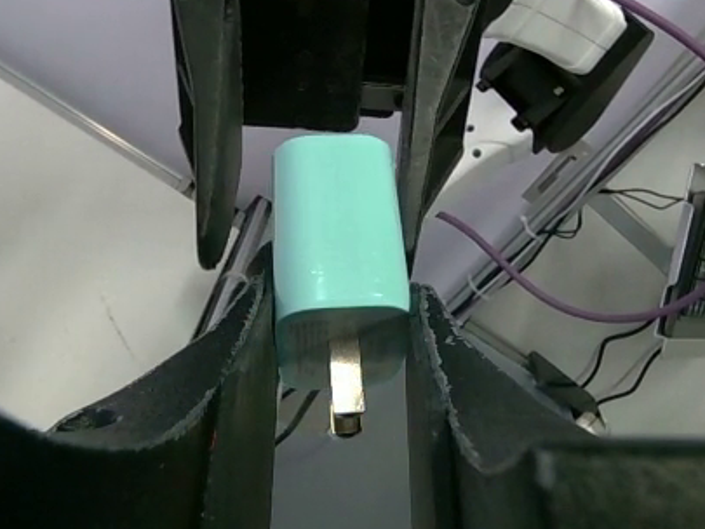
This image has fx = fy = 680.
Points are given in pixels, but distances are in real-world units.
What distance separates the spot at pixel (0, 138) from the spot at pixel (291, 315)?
63.3 cm

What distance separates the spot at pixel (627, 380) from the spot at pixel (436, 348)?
103.6 cm

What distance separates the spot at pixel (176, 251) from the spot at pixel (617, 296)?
62.5 cm

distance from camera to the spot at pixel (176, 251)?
70.2 cm

